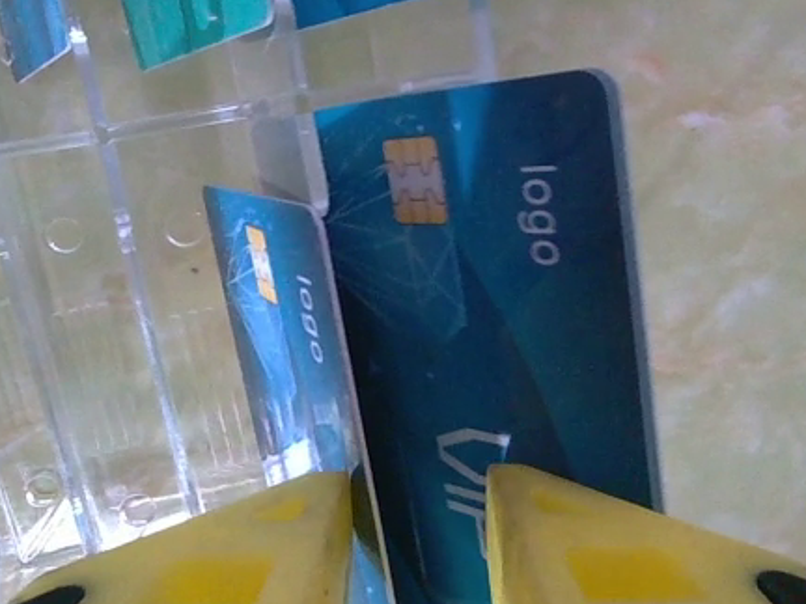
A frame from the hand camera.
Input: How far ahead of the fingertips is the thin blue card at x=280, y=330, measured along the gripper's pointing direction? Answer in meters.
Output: 0.025 m from the fingertips.
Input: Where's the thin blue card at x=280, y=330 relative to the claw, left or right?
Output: Hmm, left.
